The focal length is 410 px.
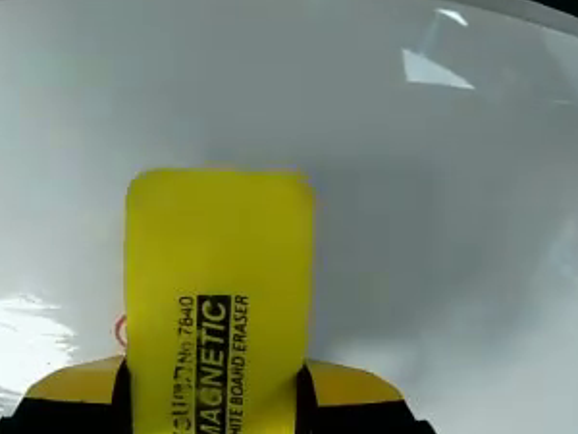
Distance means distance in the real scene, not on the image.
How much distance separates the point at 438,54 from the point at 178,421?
174mm

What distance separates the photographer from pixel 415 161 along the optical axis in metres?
0.160

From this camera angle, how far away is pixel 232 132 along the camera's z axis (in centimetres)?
14.8

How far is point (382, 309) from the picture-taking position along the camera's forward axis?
0.154m

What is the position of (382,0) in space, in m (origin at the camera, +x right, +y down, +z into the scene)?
(0.046, -0.096, 0.164)

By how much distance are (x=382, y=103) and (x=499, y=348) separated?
0.122 m

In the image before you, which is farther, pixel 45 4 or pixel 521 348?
pixel 521 348

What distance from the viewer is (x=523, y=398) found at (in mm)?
165

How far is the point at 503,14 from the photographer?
0.178 m

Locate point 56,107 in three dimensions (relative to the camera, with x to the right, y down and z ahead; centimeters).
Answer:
(-9.0, -4.3, 13.6)

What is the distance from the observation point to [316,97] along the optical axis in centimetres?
15.5

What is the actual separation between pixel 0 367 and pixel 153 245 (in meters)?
0.106

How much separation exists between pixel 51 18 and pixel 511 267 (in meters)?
0.233

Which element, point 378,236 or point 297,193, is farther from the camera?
point 378,236

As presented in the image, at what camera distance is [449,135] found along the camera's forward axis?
0.539ft

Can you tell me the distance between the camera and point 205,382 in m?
0.089
